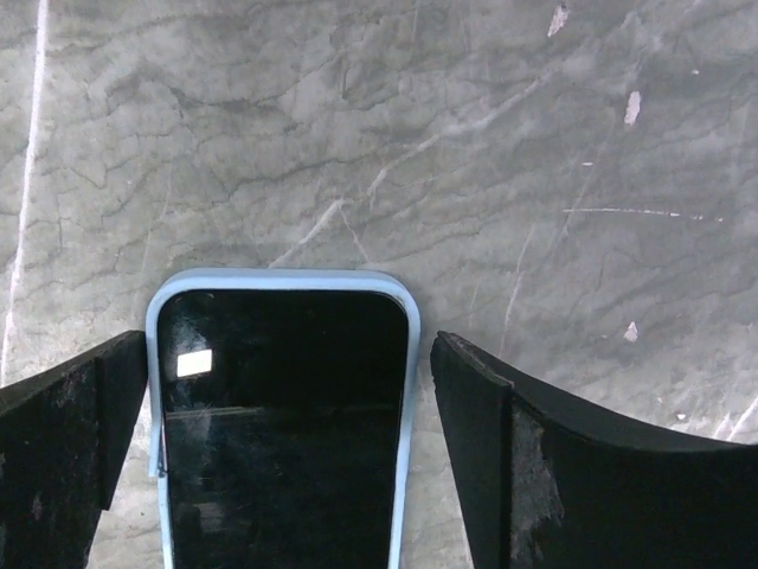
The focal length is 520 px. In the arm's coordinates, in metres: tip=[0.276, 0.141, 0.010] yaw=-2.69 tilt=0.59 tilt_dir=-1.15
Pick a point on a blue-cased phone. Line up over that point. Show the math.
Blue-cased phone: pixel (283, 427)
Spot straight below the gripper: (289, 346)
Error right in the image ~ -0.002 m
Error up in the image ~ -0.028 m
Image right, in the arm's axes = (cos(yaw), sin(yaw)) = (cos(-2.69), sin(-2.69)) = (-0.900, -0.436)
Image up, in the arm's axes = (-sin(yaw), cos(yaw)) = (0.436, -0.900)
Move = error right * image right + error up * image up = -0.002 * (-0.900, -0.436) + (-0.028) * (0.436, -0.900) = (-0.010, 0.026) m
Target = tip + move = (0.276, 0.141) + (-0.010, 0.026) = (0.266, 0.167) m
Distance to move = sqrt((-0.010)**2 + 0.026**2) = 0.028 m
Lined up to begin with (within 0.02 m)? 0.028 >= 0.02, so no
